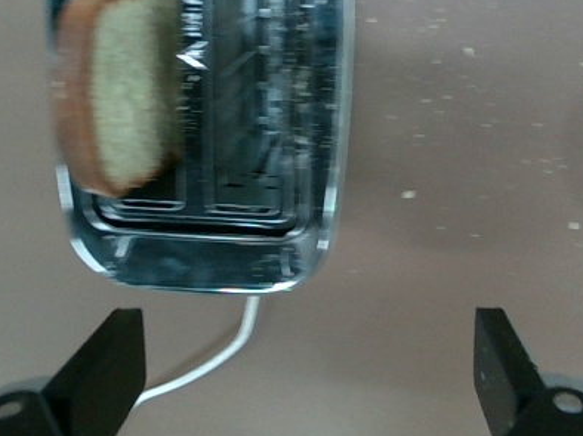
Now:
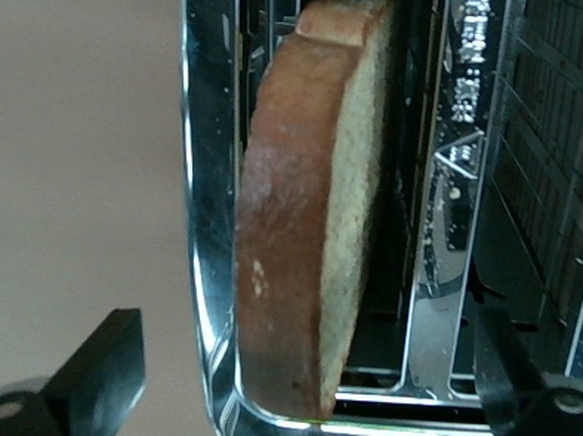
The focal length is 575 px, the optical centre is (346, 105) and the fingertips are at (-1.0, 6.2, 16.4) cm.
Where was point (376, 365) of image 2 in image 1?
[169, 199]
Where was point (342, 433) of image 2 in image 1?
[147, 238]
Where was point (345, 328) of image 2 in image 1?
[132, 154]
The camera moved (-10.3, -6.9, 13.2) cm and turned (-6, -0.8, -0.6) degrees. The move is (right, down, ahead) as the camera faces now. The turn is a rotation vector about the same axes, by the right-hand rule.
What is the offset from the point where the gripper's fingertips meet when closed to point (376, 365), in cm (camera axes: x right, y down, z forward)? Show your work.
Match in image 1: (169, 199)
Lens distortion: small
Corrected for the turn = (169, 199) rotated by (6, 0.8, 0.6) degrees = (179, 136)
Disparity in y = 136 − 365 = -229 px
Pixels from centre = 136 − 105 = 31 px
Depth = (focal length × move down − pixels from centre × move ahead) / disparity = (575 × (-6.9) − 31 × 13.2) / (-229) = (-3967.5 − 409.2) / (-229) = -4376.7 / (-229) = 19.1 cm
Right of the camera = (x − centre x) × depth / focal length = (376 − 346) × 19.1 / 575 = 1.0 cm
Down from the camera = (y − centre y) × depth / focal length = (365 − 105) × 19.1 / 575 = 8.6 cm
Offset = (right, down, depth) − fingertips = (1.0, 8.6, 19.1) − (-1.0, 6.2, 16.4) = (2.0, 2.4, 2.7) cm
Would closing now pinch that exact spot? no
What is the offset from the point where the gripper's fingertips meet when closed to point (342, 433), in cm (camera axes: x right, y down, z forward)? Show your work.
Match in image 1: (147, 238)
Lens distortion: small
Corrected for the turn = (147, 238) rotated by (6, 0.8, 0.6) degrees = (158, 173)
Disparity in y = 173 − 433 = -260 px
Pixels from centre = 173 − 105 = 68 px
Depth = (focal length × move down − pixels from centre × move ahead) / disparity = (575 × (-6.9) − 68 × 13.2) / (-260) = (-3967.5 − 897.6) / (-260) = -4865.1 / (-260) = 18.7 cm
Right of the camera = (x − centre x) × depth / focal length = (342 − 346) × 18.7 / 575 = -0.1 cm
Down from the camera = (y − centre y) × depth / focal length = (433 − 105) × 18.7 / 575 = 10.7 cm
Offset = (right, down, depth) − fingertips = (-0.1, 10.7, 18.7) − (-1.0, 6.2, 16.4) = (0.9, 4.5, 2.3) cm
Would closing now pinch that exact spot? no
